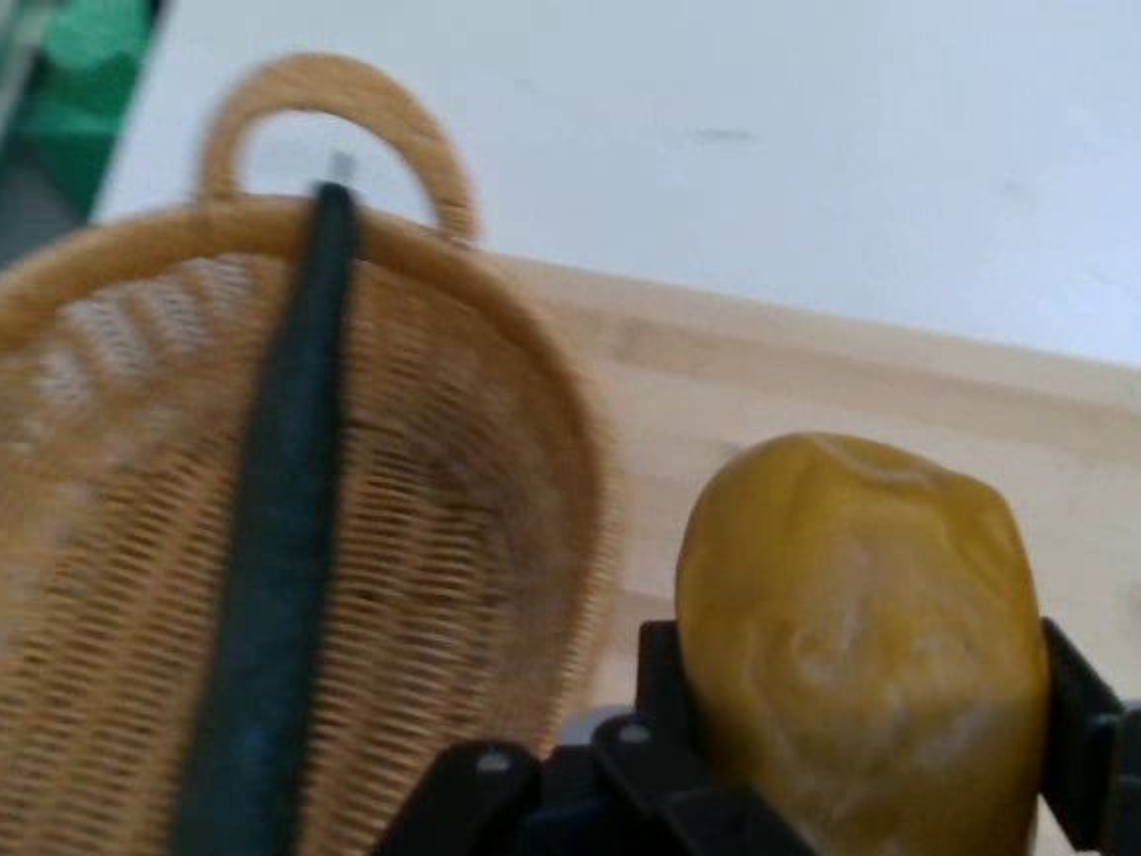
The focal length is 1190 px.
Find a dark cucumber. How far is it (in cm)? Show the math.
Location: (271, 594)
Opposite edges: (225, 563), (328, 579)
Size in the image = sqrt((328 - 225)^2 + (579 - 563)^2) = 104 px
True size: about 3.2 cm
Depth = focal length * true size / size in the image = 1190 * 3.2 / 104 = 36.6 cm
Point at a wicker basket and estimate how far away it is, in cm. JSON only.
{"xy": [457, 514], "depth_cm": 44.4}
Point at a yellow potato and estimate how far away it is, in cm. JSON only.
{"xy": [859, 645], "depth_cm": 15.0}
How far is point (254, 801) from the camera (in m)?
0.345
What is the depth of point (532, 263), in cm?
51.5
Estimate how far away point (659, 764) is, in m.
0.128
